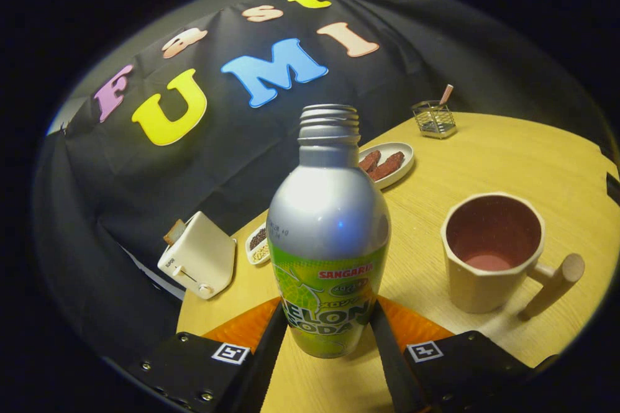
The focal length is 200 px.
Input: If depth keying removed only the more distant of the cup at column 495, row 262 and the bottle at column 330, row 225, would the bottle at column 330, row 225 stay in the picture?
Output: Yes
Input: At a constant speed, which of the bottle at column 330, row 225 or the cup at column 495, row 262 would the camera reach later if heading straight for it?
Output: The cup
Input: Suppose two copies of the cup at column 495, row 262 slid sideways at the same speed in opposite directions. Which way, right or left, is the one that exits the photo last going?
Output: Left
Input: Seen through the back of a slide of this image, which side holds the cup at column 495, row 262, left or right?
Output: Left
